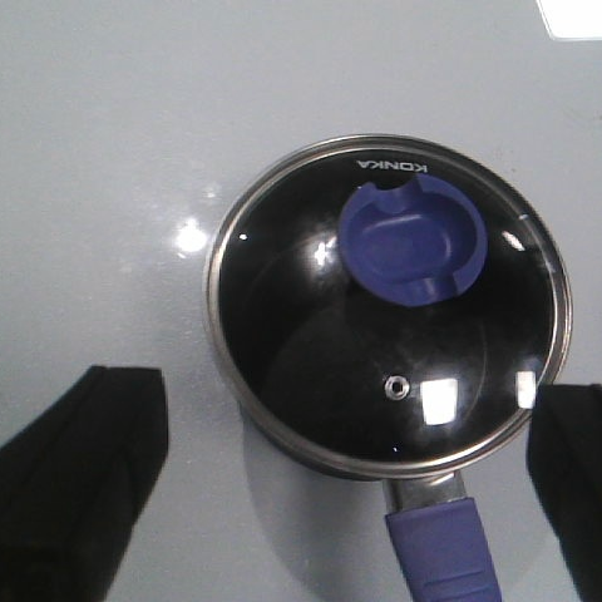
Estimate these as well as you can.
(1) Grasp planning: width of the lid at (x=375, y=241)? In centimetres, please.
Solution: The estimated width of the lid at (x=375, y=241) is 17.3 centimetres.
